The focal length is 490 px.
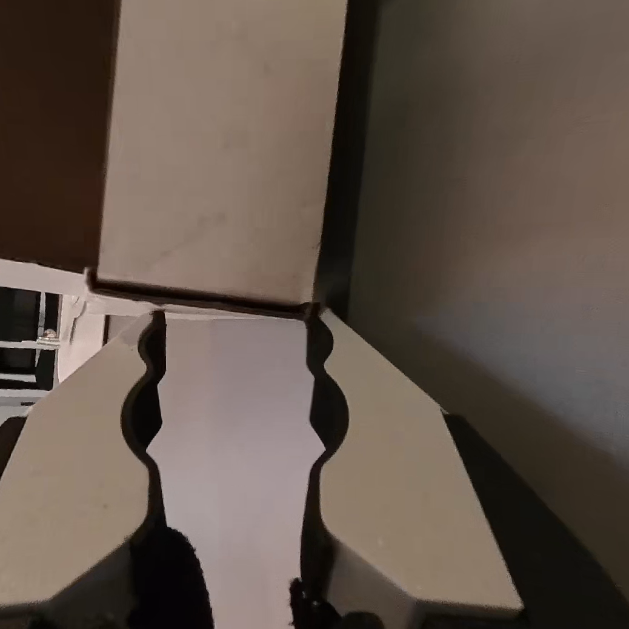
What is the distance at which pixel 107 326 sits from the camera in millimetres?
344

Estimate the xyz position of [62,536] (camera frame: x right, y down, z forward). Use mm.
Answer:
(-36, 32, 62)

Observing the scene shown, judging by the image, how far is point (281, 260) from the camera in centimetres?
11.2

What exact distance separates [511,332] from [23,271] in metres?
0.122

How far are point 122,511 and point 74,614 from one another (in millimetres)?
15

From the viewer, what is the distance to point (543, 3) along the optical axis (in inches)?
4.49

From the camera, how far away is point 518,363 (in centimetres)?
10.7

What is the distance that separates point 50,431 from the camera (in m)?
0.080

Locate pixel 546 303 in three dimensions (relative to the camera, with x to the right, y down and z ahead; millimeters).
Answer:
(44, -1, 104)

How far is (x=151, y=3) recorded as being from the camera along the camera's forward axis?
9.3cm

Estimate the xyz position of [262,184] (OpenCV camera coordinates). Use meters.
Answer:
(-0.012, -0.027, 0.108)

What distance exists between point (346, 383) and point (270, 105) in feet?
0.197

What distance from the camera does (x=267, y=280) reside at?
11.1cm

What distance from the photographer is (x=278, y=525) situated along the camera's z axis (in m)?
0.161

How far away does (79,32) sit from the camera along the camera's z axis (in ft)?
0.461
